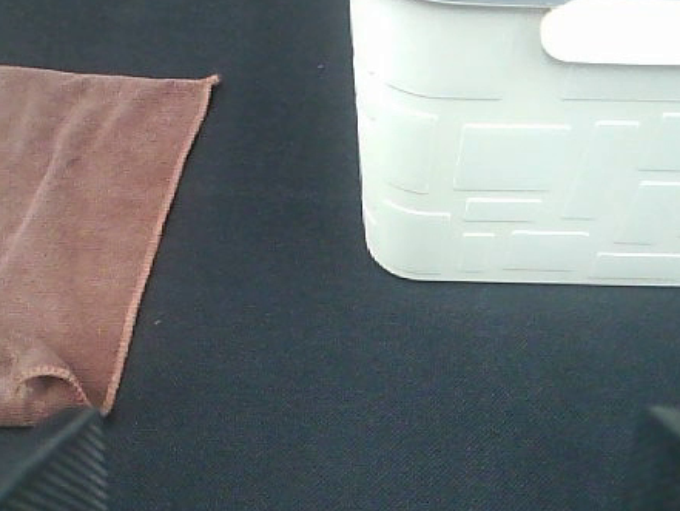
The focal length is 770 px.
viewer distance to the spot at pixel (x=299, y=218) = 46.5cm
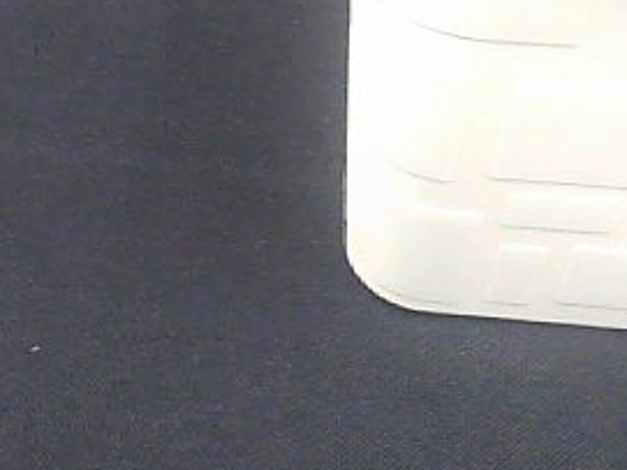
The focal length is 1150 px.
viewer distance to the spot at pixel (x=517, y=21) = 29.8cm
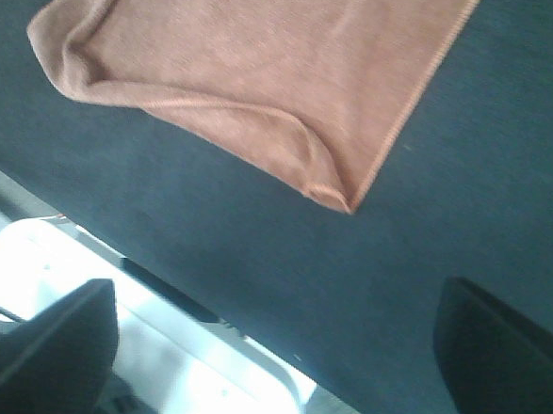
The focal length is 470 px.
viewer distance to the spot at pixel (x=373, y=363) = 36.1cm
